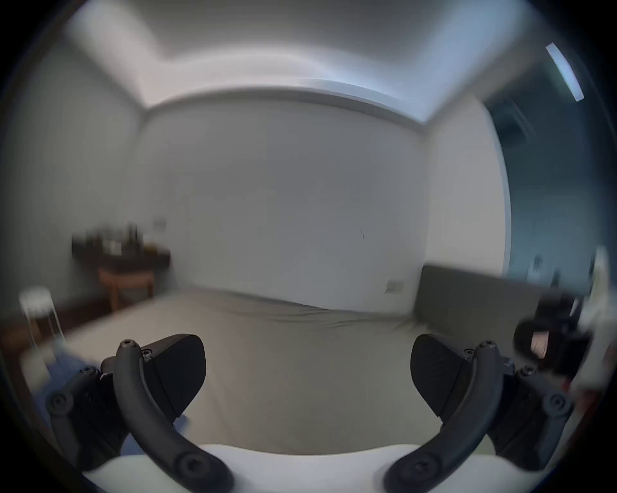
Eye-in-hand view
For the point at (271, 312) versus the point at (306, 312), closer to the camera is the point at (271, 312).
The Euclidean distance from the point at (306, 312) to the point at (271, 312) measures 29 centimeters.
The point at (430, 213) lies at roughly 153 centimeters from the camera.
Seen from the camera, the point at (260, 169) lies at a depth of 134 centimeters.
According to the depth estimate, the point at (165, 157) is 122 centimeters from the camera.
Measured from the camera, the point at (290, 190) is 138 centimeters away.
